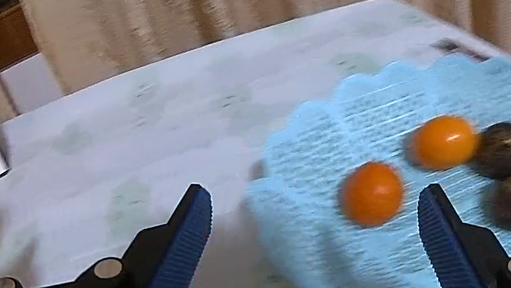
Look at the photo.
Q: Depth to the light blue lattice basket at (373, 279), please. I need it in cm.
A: about 19.0 centimetres
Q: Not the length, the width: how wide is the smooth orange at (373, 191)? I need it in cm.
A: about 3.9 centimetres
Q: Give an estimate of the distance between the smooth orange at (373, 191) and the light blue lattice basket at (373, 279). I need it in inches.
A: about 2.0 inches
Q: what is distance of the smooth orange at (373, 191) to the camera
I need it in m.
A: about 0.210 metres
